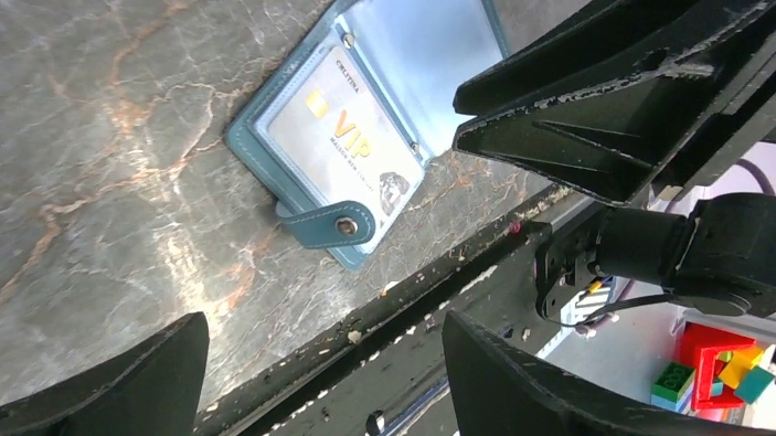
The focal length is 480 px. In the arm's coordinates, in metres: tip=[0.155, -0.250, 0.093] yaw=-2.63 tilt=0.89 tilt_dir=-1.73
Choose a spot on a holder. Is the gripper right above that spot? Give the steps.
Holder: pixel (299, 195)
Spot straight below the gripper: (211, 273)
Error right in the picture ≈ 0.044 m
Error up in the picture ≈ 0.033 m
Picture right, in the arm's axes = (cos(yaw), sin(yaw)) = (cos(-2.63), sin(-2.63)) = (-0.872, -0.490)
Picture up, in the arm's axes = (-sin(yaw), cos(yaw)) = (0.490, -0.872)
Move = error right * picture right + error up * picture up = 0.044 * (-0.872, -0.490) + 0.033 * (0.490, -0.872) = (-0.022, -0.050) m
New position = tip + move = (0.155, -0.250) + (-0.022, -0.050) = (0.133, -0.300) m
Length of the move = sqrt((-0.022)^2 + (-0.050)^2) = 0.055 m
Lined up (within 0.02 m)? 0.055 >= 0.02, so no
